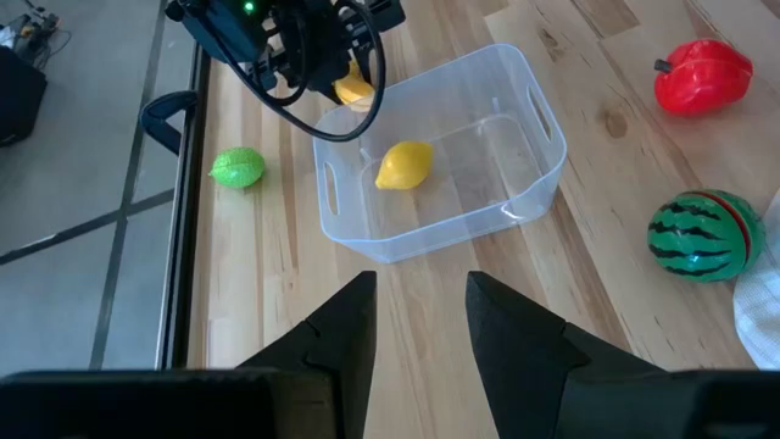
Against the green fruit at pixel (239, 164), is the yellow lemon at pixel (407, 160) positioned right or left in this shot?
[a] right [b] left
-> a
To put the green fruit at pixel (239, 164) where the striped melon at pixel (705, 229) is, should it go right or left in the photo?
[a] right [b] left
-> a
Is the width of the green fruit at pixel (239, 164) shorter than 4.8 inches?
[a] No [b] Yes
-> b
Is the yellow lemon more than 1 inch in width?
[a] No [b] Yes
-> b
